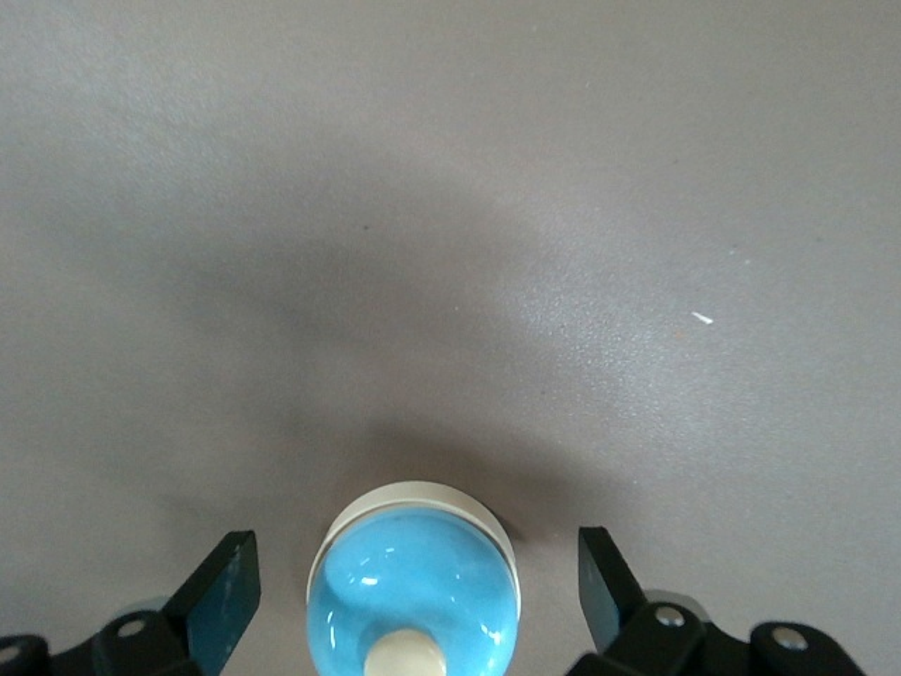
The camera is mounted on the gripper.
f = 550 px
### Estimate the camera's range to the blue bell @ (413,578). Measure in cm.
13.1 centimeters.

